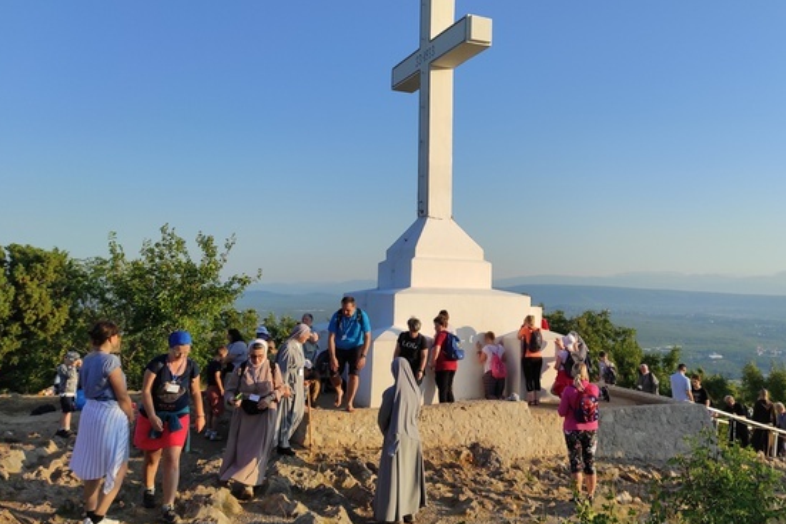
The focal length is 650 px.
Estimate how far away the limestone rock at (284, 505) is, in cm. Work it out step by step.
Edges: (265, 501), (308, 511)
Physical size ≈ 36.5 cm
Size in the image = sqrt((308 - 265)^2 + (511 - 501)^2) = 44 px
Distance from the camera = focal length * physical size / size in the image = 650 * 36.5 / 44 = 539.2 cm
